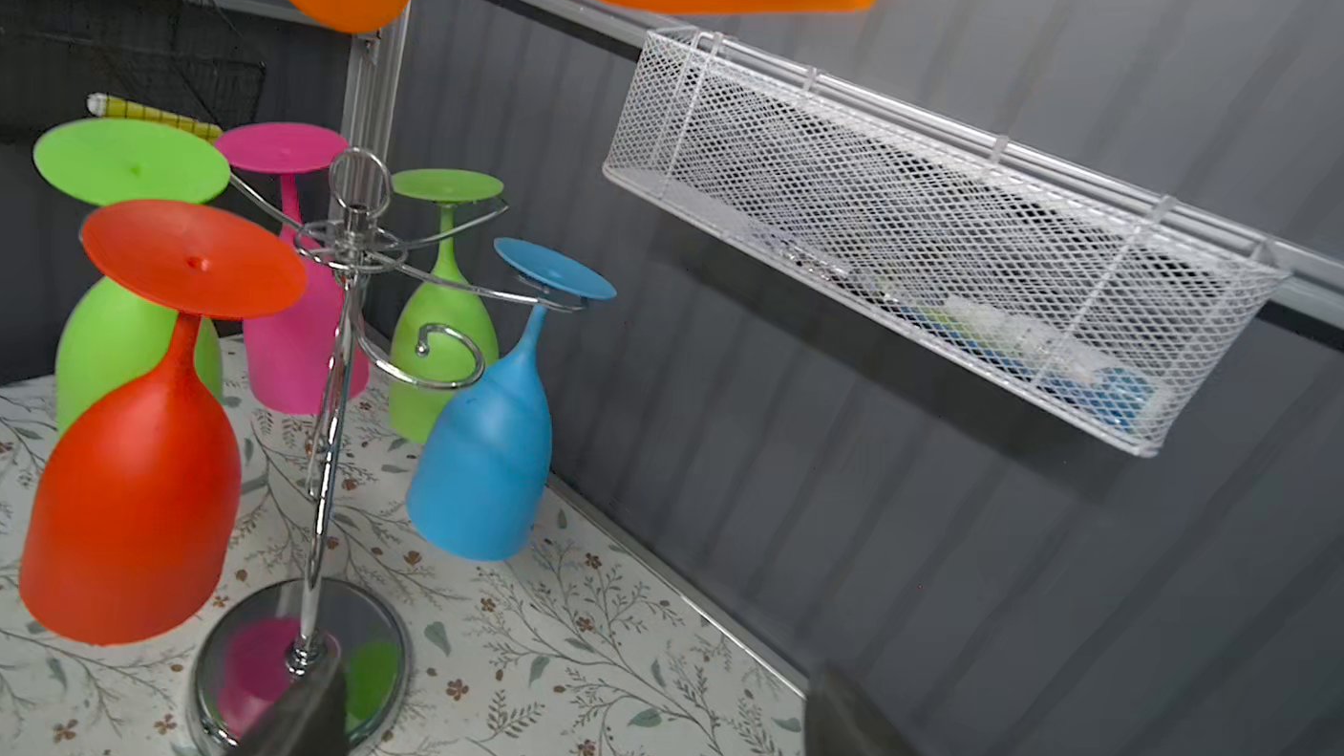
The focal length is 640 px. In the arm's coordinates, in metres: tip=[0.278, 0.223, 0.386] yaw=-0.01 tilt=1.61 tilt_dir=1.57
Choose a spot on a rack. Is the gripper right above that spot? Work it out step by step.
Rack: pixel (1078, 302)
Going straight down, the gripper lands: below the image
Offset right in the image ≈ 0.301 m
Offset up in the image ≈ 0.278 m
Image right, in the arm's axes = (cos(yaw), sin(yaw)) = (cos(-0.01), sin(-0.01)) = (1.000, -0.010)
Image up, in the arm's axes = (-sin(yaw), cos(yaw)) = (0.010, 1.000)
Move = offset right × image right + offset up × image up = 0.301 × (1.000, -0.010) + 0.278 × (0.010, 1.000) = (0.304, 0.275) m
New position = tip + move = (0.278, 0.223) + (0.304, 0.275) = (0.582, 0.498) m
Length of the move = √(0.304² + 0.275²) = 0.410 m
Lined up (within 0.02 m)? 0.410 ≥ 0.02, so no
